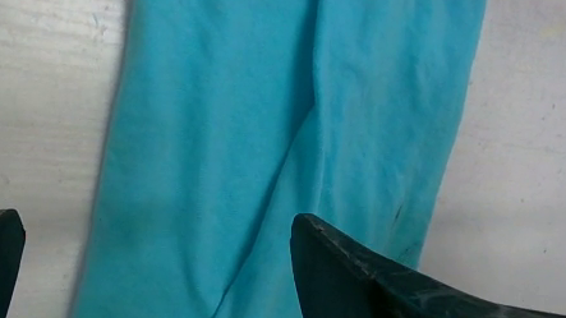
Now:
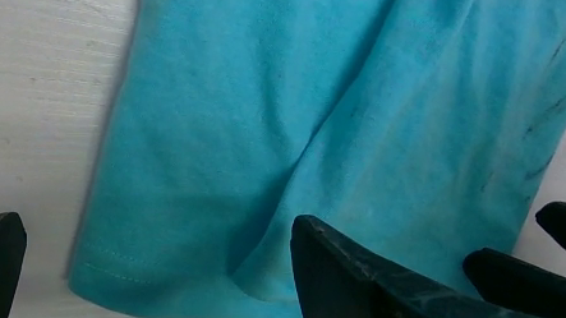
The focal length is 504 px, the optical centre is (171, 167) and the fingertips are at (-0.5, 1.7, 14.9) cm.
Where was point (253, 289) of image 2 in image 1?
out of view
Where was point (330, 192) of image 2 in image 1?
out of view
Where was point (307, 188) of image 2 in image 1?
out of view
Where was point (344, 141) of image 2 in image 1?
[244, 299]
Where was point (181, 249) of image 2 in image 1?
out of view
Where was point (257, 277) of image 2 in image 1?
out of view
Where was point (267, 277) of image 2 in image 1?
out of view
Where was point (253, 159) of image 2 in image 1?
[181, 317]
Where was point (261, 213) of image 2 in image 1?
out of view
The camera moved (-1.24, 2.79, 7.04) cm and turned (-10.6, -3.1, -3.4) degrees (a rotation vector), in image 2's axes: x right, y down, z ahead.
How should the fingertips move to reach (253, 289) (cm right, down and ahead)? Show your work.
In image 1: out of view, so can't triangulate
Estimated depth: about 16.7 cm
Right of the camera = (x - centre x) * depth / focal length = (253 - 171) * 16.7 / 504 = 2.7 cm
Down from the camera = (y - centre y) * depth / focal length = (289 - 167) * 16.7 / 504 = 4.0 cm
Offset = (right, down, depth) - fingertips = (2.7, 4.0, 16.7) - (-0.5, 1.7, 14.9) = (3.2, 2.3, 1.8) cm
Between the fingers? no
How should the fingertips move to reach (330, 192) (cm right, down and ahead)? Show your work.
In image 1: out of view, so can't triangulate
Estimated depth: about 16.4 cm
Right of the camera = (x - centre x) * depth / focal length = (330 - 171) * 16.4 / 504 = 5.2 cm
Down from the camera = (y - centre y) * depth / focal length = (192 - 167) * 16.4 / 504 = 0.8 cm
Offset = (right, down, depth) - fingertips = (5.2, 0.8, 16.4) - (-0.5, 1.7, 14.9) = (5.7, -0.9, 1.5) cm
Between the fingers? no
